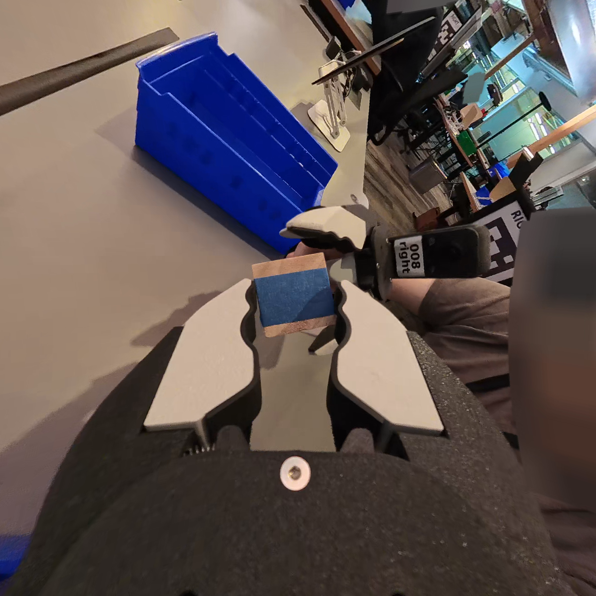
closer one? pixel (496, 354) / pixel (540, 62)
pixel (496, 354)

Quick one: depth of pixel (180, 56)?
32.8 centimeters

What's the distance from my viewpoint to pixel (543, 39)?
463.3 centimeters

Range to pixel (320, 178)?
52.5 centimeters

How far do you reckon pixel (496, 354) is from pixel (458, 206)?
326.3 centimeters

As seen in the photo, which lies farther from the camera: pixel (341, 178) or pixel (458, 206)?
pixel (458, 206)

